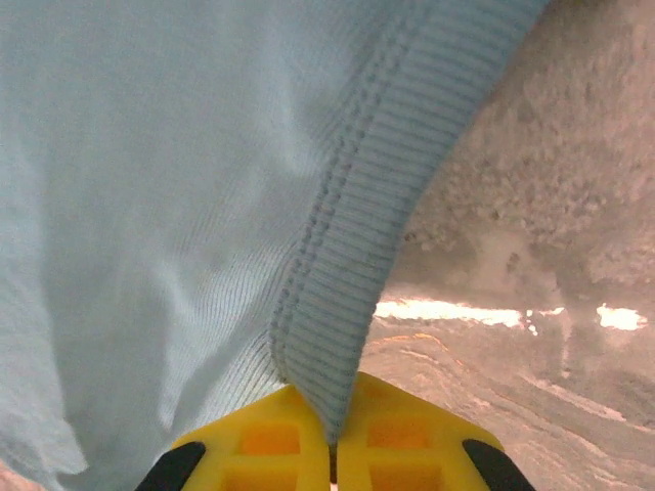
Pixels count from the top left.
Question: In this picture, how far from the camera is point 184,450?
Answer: about 2.4 in

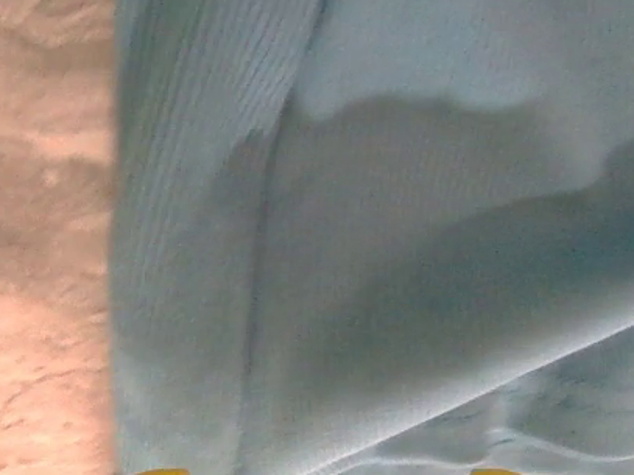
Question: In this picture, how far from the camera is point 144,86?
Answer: about 4.1 in

